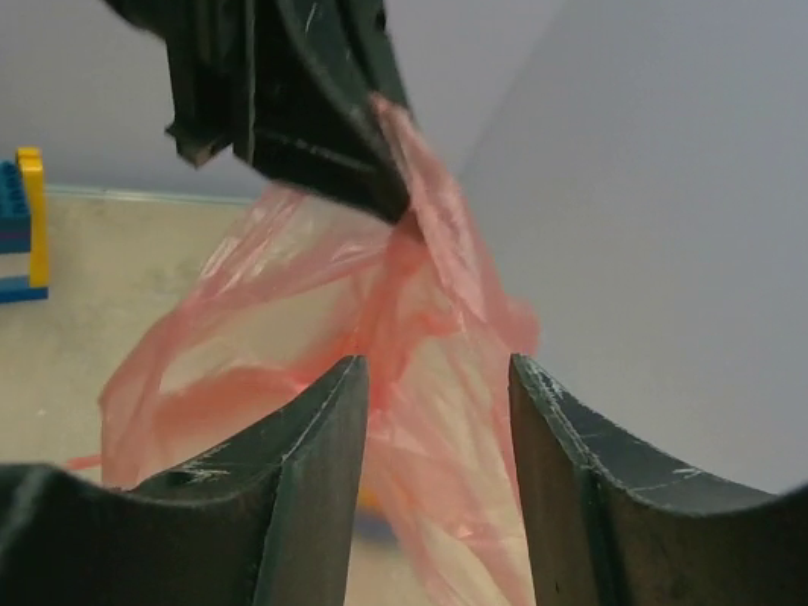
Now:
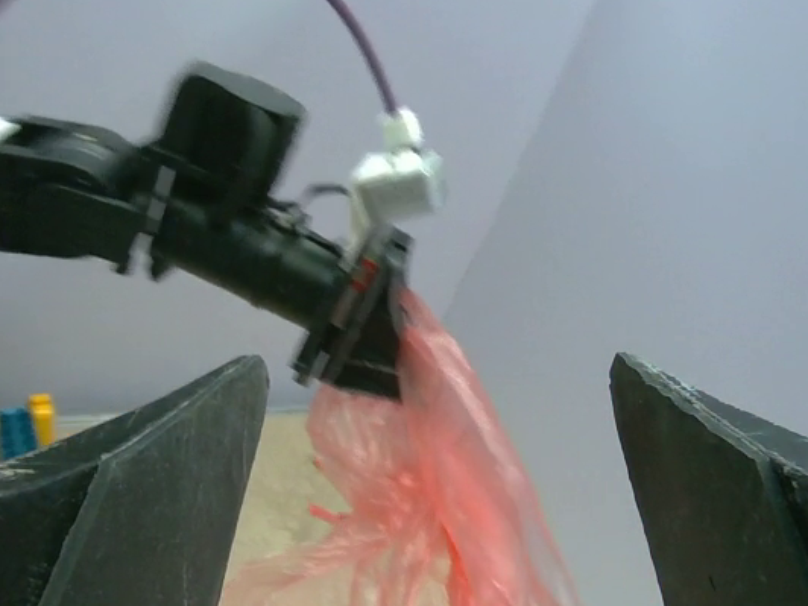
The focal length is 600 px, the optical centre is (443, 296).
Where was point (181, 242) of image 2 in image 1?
moved
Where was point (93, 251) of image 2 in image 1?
moved
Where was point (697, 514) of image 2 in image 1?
on the gripper
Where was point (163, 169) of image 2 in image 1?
moved
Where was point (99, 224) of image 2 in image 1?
moved
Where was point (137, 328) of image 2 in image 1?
[146, 91]
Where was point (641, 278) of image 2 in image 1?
[739, 85]
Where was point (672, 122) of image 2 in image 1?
out of view
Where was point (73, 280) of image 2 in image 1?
[67, 20]
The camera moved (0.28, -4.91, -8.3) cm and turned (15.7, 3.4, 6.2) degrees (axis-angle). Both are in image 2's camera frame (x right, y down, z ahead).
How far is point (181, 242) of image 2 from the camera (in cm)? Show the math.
Match in image 1: it moved, so can't triangulate
Depth ≈ 33.7 cm
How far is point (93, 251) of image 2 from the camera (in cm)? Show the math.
Match in image 1: it moved, so can't triangulate
Depth ≈ 32.2 cm
